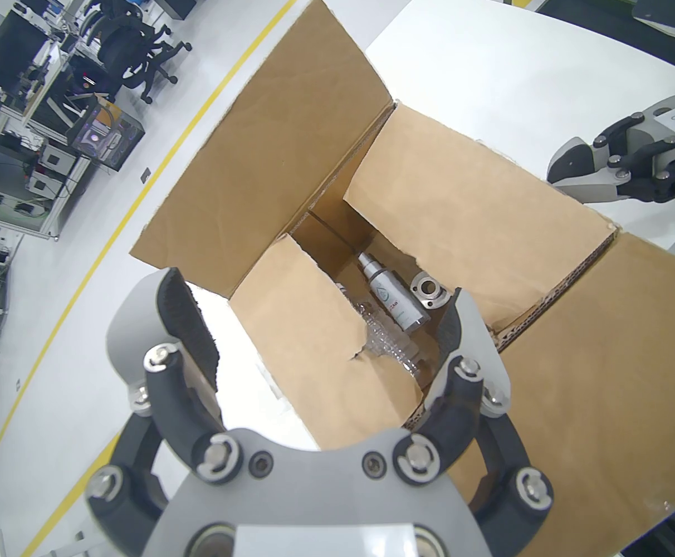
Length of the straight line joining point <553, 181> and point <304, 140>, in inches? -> 9.3
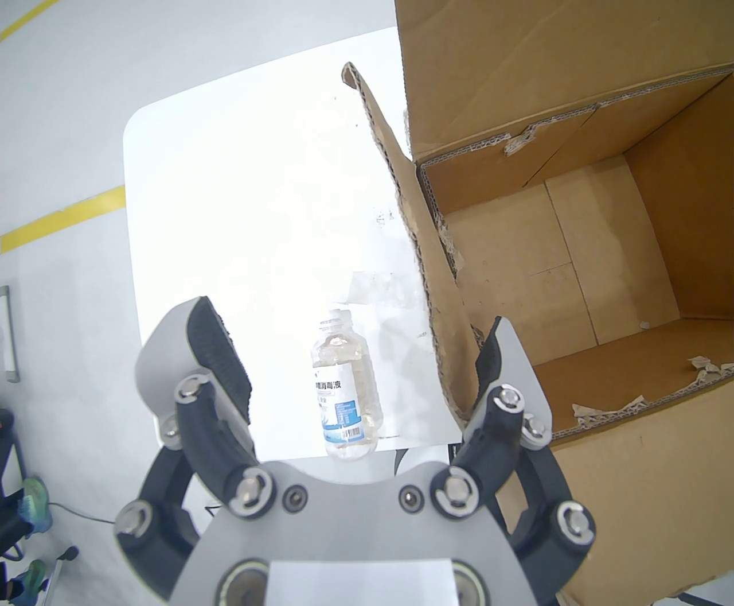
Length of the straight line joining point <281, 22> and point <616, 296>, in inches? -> 58.7
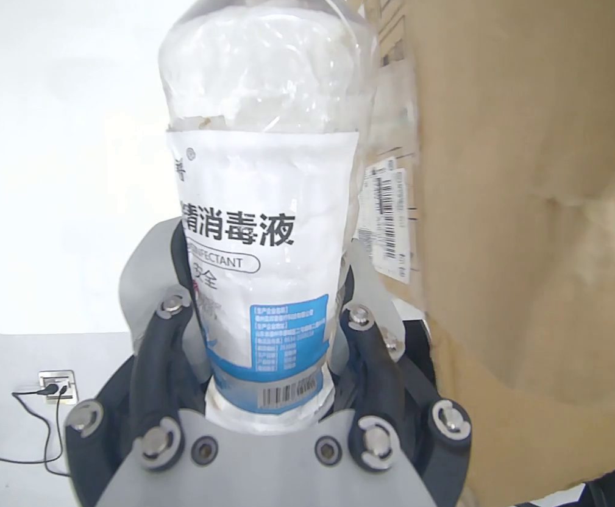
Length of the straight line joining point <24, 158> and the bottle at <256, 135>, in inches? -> 13.0
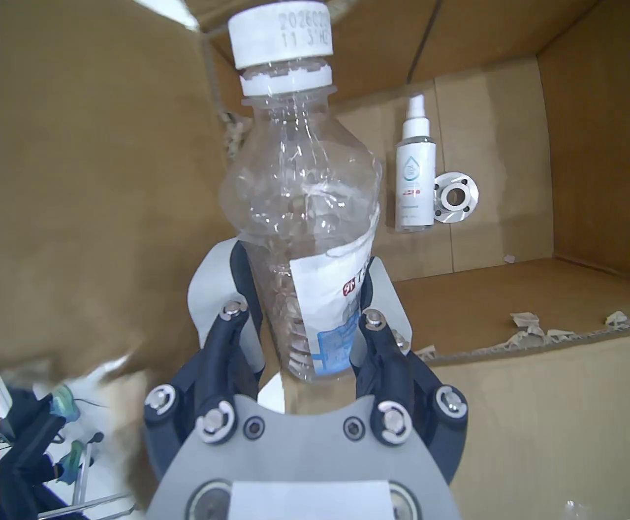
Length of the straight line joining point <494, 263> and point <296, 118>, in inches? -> 11.8
